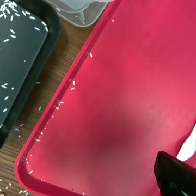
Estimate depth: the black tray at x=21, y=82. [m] I'd say 0.22 m.
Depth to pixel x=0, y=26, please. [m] It's about 0.19 m away.
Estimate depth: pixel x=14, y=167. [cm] Estimated at 23 cm.
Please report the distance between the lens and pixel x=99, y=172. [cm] Estimated at 30 cm.
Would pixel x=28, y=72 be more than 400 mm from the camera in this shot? no
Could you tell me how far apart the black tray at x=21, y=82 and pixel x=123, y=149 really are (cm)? Around 20 cm.
